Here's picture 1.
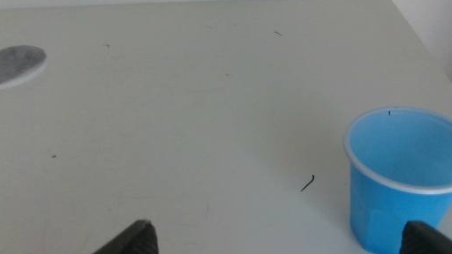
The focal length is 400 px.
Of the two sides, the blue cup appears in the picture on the right.
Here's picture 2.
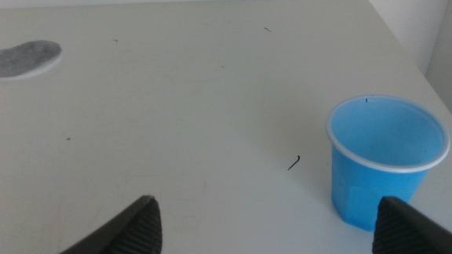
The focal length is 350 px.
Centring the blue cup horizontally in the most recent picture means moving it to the left.
